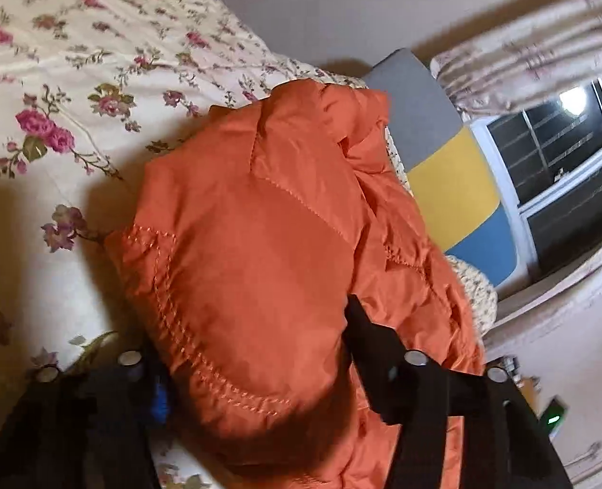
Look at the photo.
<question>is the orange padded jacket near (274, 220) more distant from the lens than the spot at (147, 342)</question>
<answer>Yes</answer>
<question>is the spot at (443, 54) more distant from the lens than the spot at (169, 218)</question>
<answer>Yes</answer>
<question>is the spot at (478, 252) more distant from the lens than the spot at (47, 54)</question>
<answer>Yes</answer>
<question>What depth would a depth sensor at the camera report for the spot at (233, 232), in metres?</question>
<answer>0.091</answer>
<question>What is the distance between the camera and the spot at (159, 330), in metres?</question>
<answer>0.076</answer>
